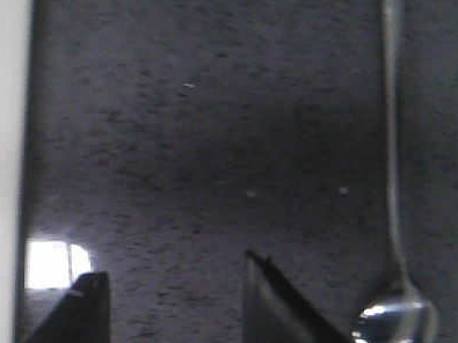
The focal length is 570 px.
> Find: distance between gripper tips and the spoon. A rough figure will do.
166 mm
